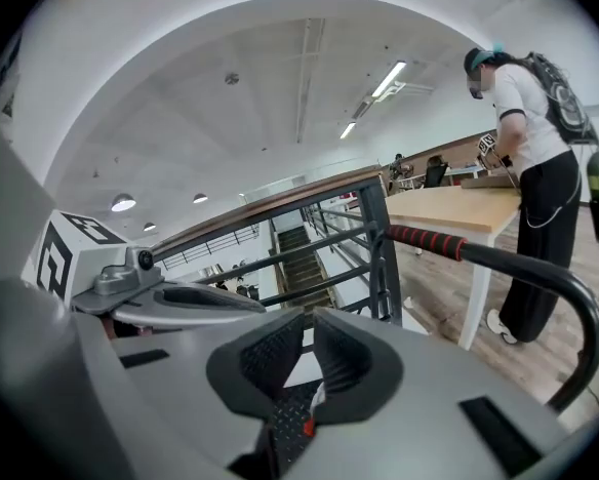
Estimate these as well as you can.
[INFO] less depth (the point at column 262, row 118 vs the point at column 385, row 126): the point at column 262, row 118
[INFO] extra camera distance the point at column 331, row 128 compared to the point at column 324, row 117: 0.78 m
[INFO] distance between the point at column 331, row 128 and the point at column 315, row 109: 1.57 m
[INFO] range to the point at column 315, row 109: 3.46 m
[INFO] depth of the point at column 261, row 123: 3.72 m
[INFO] depth to the point at column 386, row 103: 3.23 m
